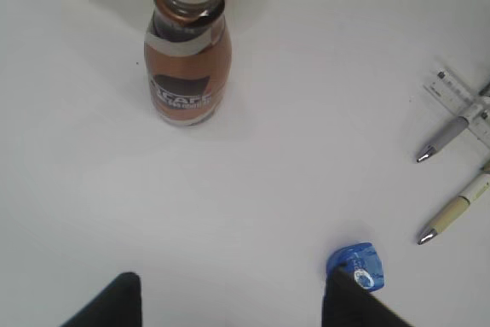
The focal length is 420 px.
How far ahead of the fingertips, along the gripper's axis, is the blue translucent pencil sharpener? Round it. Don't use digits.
Eighteen centimetres.
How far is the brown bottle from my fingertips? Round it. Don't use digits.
Sixteen centimetres.
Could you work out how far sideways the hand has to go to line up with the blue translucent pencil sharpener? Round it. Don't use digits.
Ten centimetres right.
